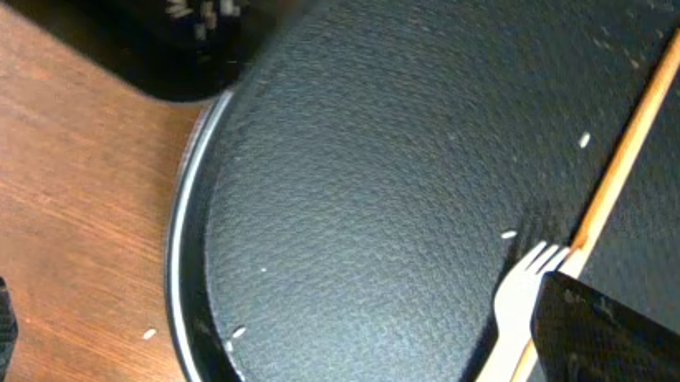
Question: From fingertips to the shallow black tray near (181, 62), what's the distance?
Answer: about 122mm

